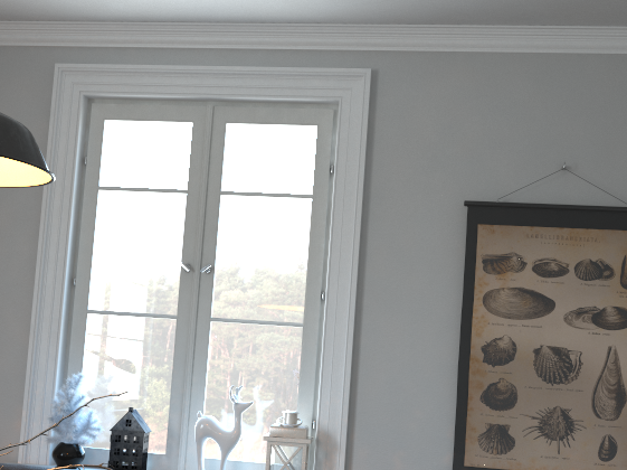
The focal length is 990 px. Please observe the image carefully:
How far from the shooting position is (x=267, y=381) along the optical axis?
166 inches

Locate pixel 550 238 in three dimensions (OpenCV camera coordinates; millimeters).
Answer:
(960, 17, 4024)

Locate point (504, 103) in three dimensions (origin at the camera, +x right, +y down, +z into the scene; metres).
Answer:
(0.80, -0.55, 4.18)

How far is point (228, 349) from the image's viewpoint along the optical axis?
427cm

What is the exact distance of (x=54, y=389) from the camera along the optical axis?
4317mm

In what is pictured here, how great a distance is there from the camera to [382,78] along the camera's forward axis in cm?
429

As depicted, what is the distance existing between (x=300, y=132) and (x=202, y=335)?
38.5 inches

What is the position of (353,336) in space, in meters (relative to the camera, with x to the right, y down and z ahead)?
(0.17, 0.42, 4.13)

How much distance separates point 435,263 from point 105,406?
1570mm

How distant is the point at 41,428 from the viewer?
4298 millimetres

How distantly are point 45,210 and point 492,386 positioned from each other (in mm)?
2092

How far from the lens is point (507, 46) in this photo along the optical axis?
4195mm

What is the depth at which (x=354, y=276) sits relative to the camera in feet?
13.6

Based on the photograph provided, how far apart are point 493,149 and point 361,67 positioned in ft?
2.20

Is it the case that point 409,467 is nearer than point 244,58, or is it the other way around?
point 409,467

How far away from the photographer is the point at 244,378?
424 centimetres

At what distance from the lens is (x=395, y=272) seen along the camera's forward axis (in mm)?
4155

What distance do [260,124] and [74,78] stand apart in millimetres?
880

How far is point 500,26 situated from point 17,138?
2515 mm

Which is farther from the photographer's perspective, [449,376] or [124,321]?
[124,321]

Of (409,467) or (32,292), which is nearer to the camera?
(409,467)
